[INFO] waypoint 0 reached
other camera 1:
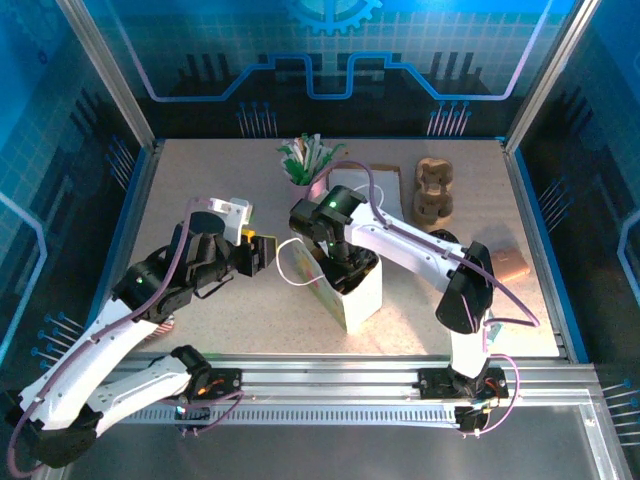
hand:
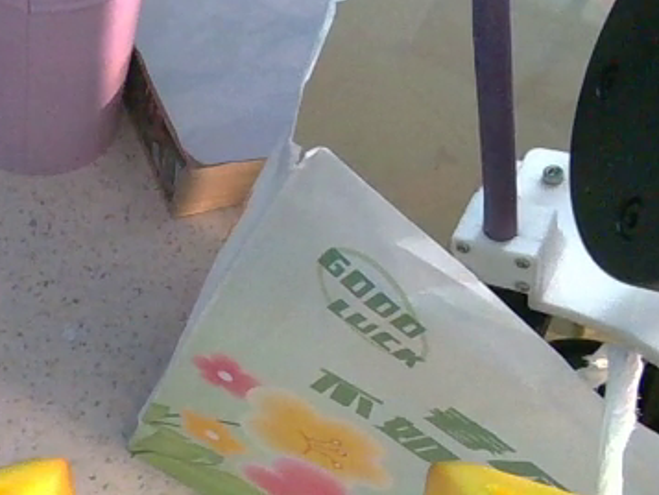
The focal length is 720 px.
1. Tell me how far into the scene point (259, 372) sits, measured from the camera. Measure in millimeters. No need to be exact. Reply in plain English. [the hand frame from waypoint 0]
235 mm from the camera.
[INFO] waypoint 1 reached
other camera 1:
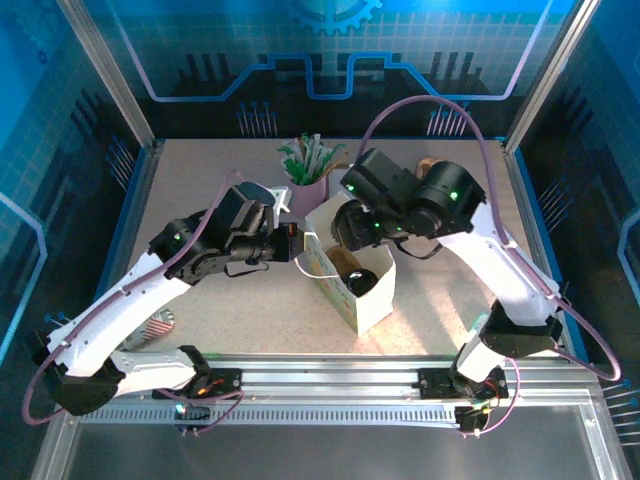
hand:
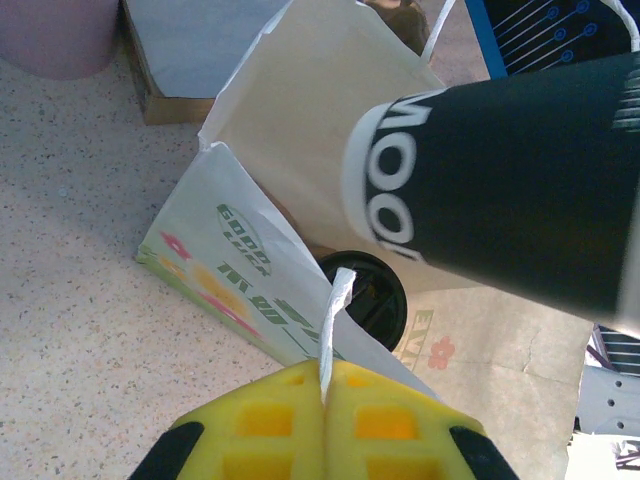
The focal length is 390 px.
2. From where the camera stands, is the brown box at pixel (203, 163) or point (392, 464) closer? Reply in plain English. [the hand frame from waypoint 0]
Closer: point (392, 464)
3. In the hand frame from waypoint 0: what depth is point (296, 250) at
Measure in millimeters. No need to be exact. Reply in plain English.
It's roughly 185 mm from the lens.
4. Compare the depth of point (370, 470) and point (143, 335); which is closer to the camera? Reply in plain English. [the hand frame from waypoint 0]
That would be point (370, 470).
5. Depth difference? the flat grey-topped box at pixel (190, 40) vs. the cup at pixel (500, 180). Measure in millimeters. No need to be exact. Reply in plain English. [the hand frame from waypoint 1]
About 270 mm further away.
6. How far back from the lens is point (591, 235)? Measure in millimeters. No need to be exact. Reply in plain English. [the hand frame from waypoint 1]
Roughly 90 mm.
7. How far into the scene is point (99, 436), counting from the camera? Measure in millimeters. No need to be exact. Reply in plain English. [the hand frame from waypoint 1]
Approximately 309 mm.
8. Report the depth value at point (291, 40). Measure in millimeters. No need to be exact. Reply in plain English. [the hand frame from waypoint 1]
I'd say 171 mm.
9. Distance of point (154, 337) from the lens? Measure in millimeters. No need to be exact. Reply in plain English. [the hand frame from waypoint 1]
Around 341 mm.
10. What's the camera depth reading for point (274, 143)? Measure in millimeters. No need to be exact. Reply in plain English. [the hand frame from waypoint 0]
449 mm or so.
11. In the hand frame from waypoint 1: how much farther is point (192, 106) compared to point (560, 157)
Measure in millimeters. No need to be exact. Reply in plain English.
Approximately 263 mm.
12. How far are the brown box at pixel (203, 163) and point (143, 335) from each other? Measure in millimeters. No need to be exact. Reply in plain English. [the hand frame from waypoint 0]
About 109 mm.
